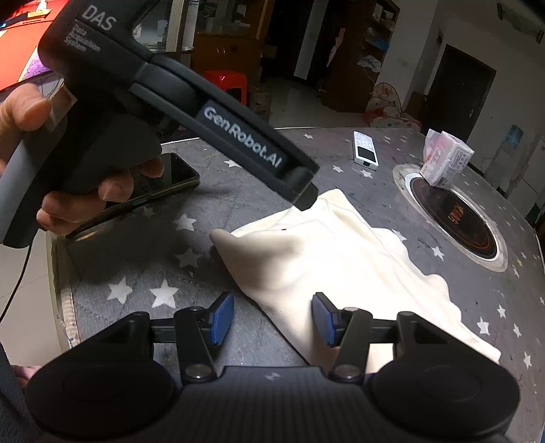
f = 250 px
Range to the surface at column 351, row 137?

approximately 529 mm

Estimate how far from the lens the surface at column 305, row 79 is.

approximately 4216 mm

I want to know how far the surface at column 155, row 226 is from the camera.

approximately 220 mm

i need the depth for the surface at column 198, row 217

approximately 240 mm

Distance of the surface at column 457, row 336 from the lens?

approximately 171 mm

